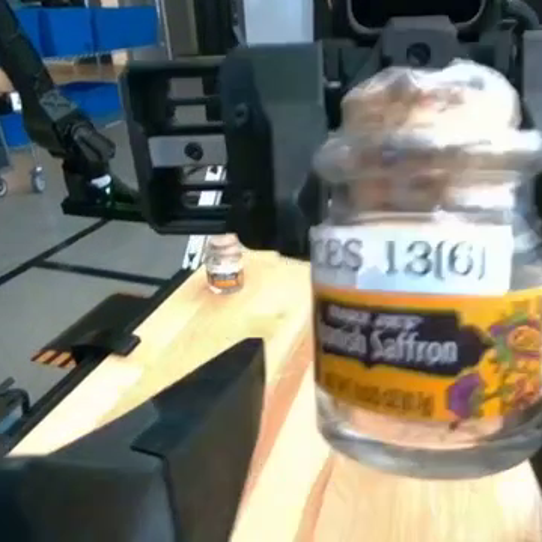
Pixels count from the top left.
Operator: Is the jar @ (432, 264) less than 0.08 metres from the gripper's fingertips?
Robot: Yep.
